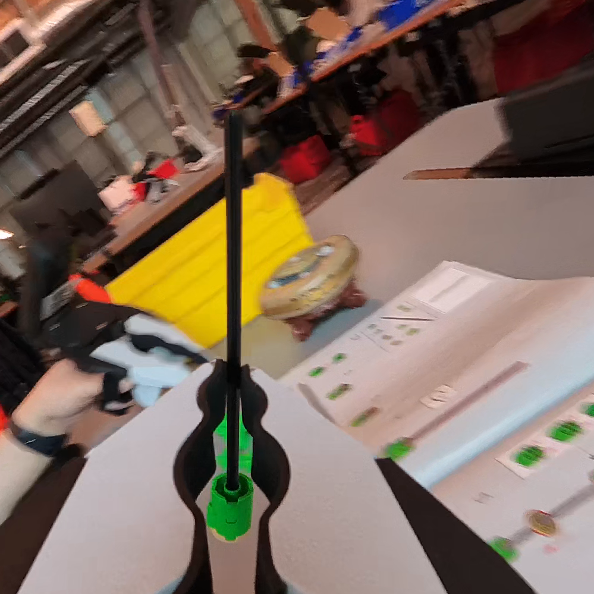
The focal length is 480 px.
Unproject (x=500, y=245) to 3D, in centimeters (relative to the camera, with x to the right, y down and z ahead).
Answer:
(15.2, -3.1, 40.8)

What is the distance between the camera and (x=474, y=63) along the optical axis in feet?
12.782

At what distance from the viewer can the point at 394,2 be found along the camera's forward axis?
2864 millimetres

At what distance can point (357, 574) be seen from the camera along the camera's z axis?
6.6 centimetres

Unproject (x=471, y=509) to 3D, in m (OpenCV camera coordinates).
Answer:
(0.077, 0.096, 0.207)

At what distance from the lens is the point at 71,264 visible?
413 millimetres

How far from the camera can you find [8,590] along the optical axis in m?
0.057

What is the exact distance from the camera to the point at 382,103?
13.568 feet

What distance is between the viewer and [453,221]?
1.624 ft

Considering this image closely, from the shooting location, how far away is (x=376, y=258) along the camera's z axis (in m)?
0.523

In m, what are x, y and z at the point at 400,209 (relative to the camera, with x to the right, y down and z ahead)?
(0.112, -0.089, 0.606)

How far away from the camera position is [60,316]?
0.432 meters
